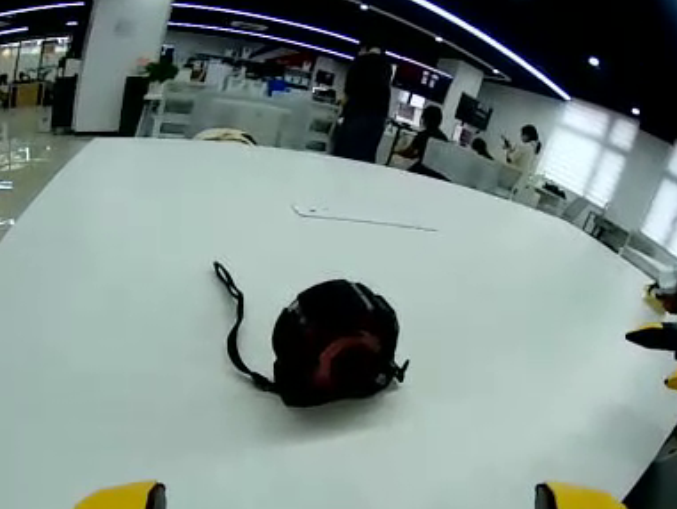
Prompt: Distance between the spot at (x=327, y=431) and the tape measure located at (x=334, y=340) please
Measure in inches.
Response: around 2.7 in

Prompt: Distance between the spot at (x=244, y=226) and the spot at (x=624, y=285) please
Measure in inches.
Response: around 45.5 in

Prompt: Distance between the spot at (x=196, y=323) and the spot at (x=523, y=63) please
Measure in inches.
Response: around 248.2 in

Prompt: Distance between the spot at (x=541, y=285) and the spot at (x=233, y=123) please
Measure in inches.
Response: around 44.2 in

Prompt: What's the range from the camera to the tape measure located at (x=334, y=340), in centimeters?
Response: around 22.6 cm

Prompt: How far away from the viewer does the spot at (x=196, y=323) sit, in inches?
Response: around 12.0 in

